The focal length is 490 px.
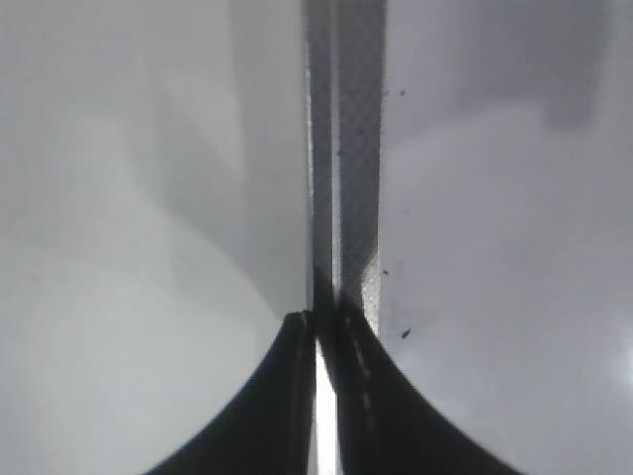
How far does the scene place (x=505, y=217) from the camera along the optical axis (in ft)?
0.346

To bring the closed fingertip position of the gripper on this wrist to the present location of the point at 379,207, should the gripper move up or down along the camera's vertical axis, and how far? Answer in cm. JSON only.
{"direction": "up", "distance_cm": 3.8}

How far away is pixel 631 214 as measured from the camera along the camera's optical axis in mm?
111

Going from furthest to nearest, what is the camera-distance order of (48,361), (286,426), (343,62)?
(48,361) > (343,62) > (286,426)

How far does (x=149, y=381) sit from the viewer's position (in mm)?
125

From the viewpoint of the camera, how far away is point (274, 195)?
108mm

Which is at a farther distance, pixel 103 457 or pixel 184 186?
pixel 103 457

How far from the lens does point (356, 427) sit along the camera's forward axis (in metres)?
0.074

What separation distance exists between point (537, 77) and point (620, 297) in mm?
57

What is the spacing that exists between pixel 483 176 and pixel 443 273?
2.3 centimetres

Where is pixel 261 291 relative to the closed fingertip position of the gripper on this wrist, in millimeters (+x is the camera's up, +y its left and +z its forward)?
(19, 16, -3)

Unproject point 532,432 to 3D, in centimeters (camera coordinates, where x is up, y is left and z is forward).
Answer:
(-5.5, -5.7, 12.9)

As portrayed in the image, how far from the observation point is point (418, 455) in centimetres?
6.5

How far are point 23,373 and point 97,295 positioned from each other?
0.099 ft

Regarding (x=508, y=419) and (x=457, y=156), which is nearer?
(x=457, y=156)

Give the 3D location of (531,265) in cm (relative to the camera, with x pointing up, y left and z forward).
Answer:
(-1.0, -4.8, 11.0)

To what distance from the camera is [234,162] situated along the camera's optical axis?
4.15 inches

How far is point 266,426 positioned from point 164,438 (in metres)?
0.073

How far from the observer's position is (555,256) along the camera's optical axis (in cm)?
11.0

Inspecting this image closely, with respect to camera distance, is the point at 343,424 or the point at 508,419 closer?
the point at 343,424

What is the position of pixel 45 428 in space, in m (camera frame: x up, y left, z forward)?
(-0.054, 0.071, 0.128)

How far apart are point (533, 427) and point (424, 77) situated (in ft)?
0.312

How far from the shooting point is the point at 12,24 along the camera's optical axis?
9.4cm

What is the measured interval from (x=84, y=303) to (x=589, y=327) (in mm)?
120

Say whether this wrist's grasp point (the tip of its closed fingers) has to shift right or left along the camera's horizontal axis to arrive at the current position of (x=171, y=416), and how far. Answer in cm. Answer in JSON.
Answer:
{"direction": "left", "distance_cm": 4.1}

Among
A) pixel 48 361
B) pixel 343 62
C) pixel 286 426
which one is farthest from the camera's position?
pixel 48 361

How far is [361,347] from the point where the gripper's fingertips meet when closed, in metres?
0.025
